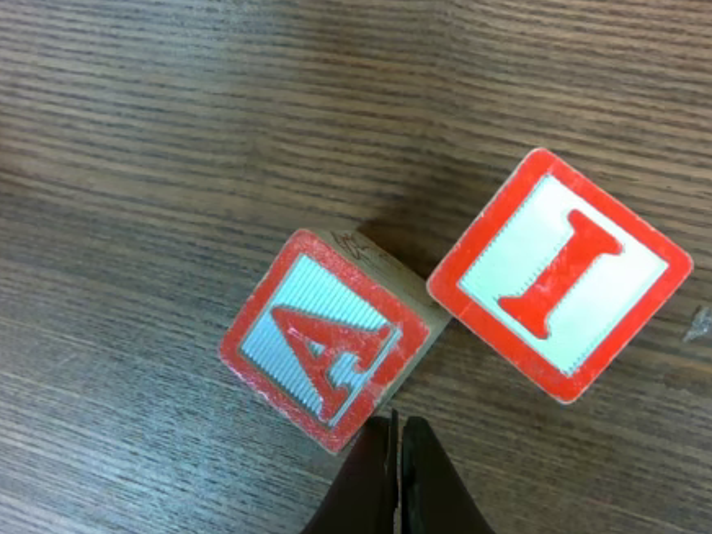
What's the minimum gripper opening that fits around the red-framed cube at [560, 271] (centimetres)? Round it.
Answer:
3 centimetres
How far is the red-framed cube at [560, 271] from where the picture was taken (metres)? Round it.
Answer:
0.08 metres
